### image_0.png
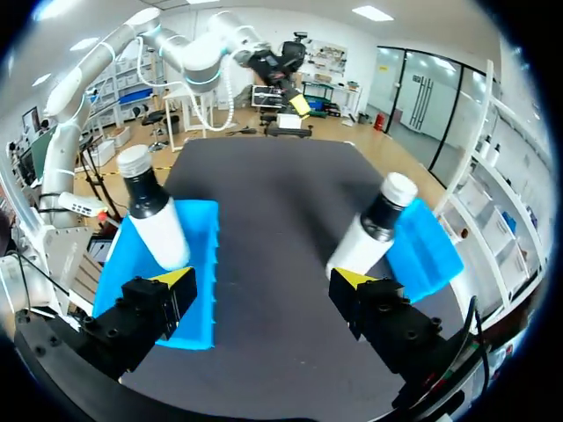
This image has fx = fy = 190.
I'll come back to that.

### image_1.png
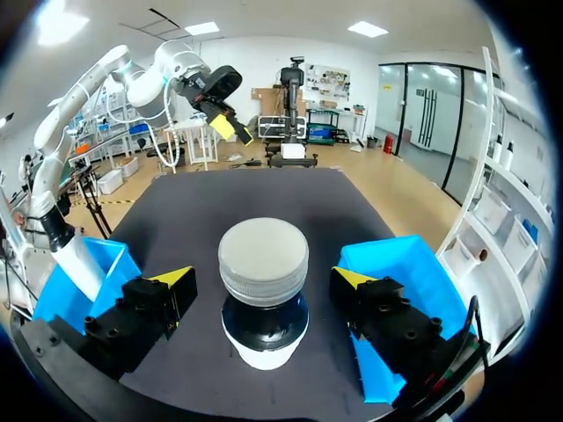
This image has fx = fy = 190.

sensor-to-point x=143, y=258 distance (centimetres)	29.5
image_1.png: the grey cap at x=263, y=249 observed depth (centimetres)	7.9
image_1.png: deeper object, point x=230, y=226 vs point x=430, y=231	point x=430, y=231
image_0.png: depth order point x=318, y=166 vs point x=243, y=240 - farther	point x=318, y=166
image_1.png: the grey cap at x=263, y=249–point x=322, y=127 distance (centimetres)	403.0
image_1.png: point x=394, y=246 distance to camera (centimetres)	25.5
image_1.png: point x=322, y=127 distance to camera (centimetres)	358.6
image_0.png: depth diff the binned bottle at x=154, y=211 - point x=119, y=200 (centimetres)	-115.7
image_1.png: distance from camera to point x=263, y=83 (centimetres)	343.3
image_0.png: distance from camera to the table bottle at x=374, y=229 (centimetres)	19.8
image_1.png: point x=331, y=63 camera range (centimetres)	318.2
